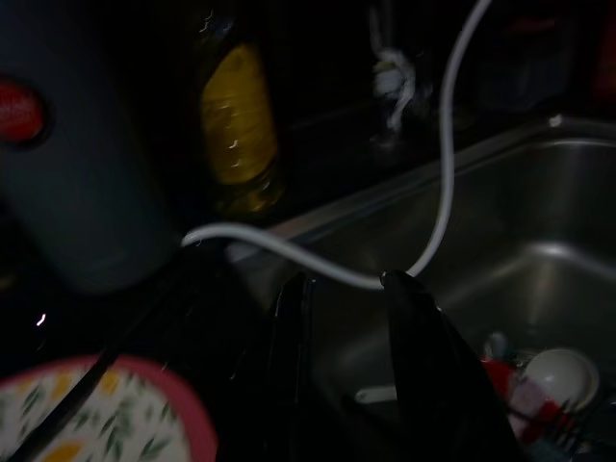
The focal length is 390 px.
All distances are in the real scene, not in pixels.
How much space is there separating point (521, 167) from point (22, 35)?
0.572 m

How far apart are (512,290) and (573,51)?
368 mm

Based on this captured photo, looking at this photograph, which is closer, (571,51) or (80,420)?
(80,420)

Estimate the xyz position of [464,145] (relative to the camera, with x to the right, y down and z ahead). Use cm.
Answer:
(20.5, -10.8, 52.5)

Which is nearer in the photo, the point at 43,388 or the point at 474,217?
the point at 43,388

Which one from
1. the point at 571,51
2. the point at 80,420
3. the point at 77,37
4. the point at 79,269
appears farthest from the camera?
the point at 571,51

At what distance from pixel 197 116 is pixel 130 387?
0.256 metres

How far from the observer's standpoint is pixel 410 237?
50.0 centimetres

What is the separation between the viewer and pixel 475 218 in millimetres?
551

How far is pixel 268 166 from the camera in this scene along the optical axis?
1.431 feet

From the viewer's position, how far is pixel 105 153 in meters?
0.291

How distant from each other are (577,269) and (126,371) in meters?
0.603

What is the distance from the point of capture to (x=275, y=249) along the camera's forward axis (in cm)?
40.6

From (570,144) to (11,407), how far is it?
661 millimetres

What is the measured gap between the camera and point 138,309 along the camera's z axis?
0.317 metres

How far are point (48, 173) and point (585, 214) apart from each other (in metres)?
0.646

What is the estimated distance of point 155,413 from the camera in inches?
8.62

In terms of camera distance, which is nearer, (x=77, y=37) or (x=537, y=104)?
(x=77, y=37)

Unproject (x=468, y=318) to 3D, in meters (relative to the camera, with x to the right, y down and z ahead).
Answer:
(0.215, 0.127, 0.536)

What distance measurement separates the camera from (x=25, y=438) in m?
0.217

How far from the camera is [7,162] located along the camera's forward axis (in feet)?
0.867

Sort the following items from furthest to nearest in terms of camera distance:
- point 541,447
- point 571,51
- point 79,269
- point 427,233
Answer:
point 571,51, point 427,233, point 541,447, point 79,269

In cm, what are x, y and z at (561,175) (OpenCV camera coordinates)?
(35.7, -7.2, 55.5)
